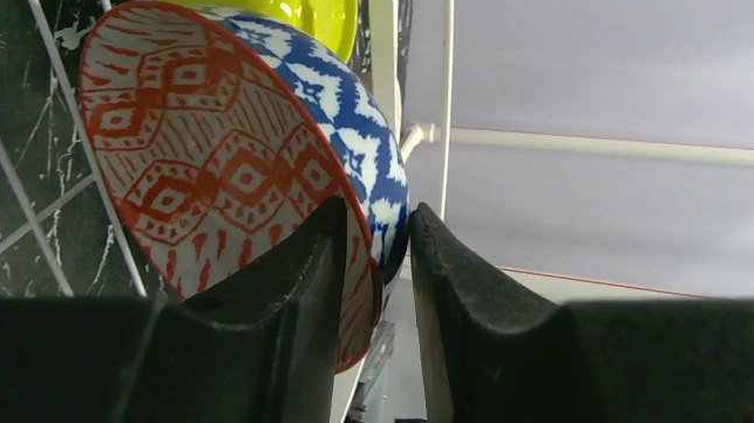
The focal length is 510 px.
end effector lateral offset to the blue-white patterned bowl at (347, 111):
left: 6 millimetres
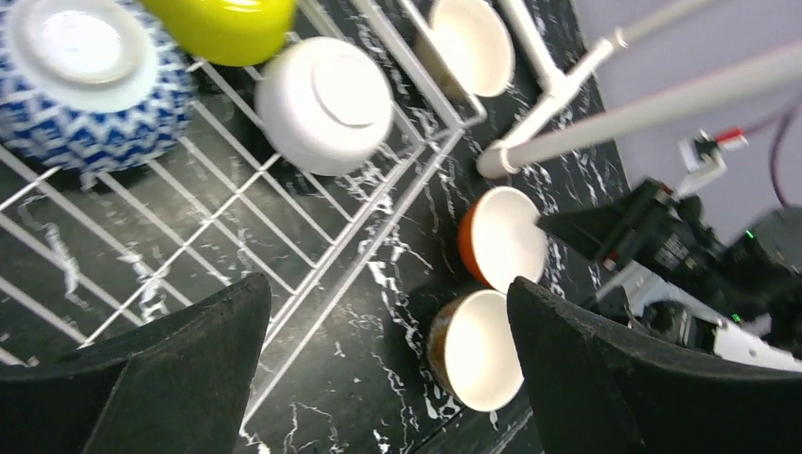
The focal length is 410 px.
end effector lateral offset to the blue-white bowl at (85, 85):
left: 156 millimetres
